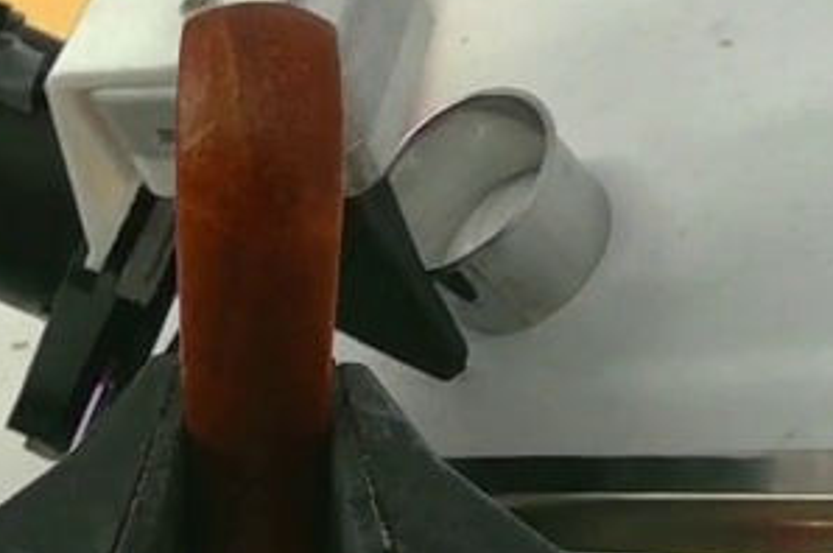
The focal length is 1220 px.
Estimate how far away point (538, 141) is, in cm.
32.9
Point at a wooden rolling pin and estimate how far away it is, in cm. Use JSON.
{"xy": [261, 48], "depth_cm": 10.0}
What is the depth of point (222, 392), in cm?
10.9
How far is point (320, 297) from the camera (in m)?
0.105
